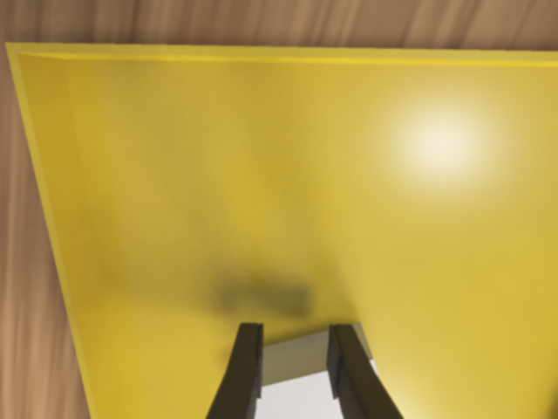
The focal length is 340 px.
Query: Estimate the real-world distance between the block at (300, 379) and the tray at (301, 216). [centimetres] Just the number.
Result: 6.3
Query: Is the tray at (301, 216) farther from the camera than the spot at (469, 404)?
Result: no
Query: I want to know how far the block at (300, 379) is from the camera. [centimetres] Just the number.
Result: 13.2
Query: Determine the distance from the spot at (469, 404) to the spot at (523, 401). [centimetres] Just the number.
Result: 2.6
Query: From this vantage point, how far off is the spot at (523, 401) (centimetres)? Just the number.
Result: 16.5
